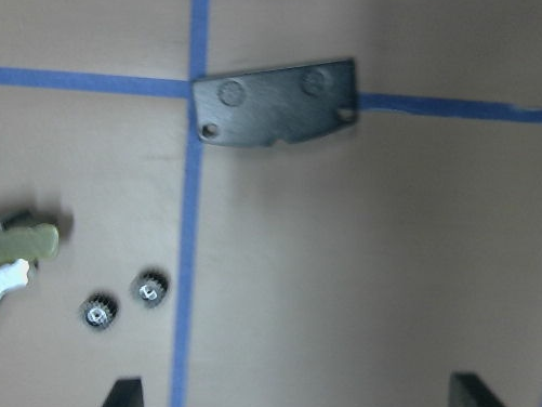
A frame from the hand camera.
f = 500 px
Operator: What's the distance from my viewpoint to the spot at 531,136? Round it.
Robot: about 29 cm
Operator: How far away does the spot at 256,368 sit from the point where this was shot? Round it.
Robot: about 33 cm
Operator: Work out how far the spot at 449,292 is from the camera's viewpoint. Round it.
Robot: about 31 cm
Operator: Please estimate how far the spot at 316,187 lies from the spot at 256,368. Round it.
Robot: about 13 cm
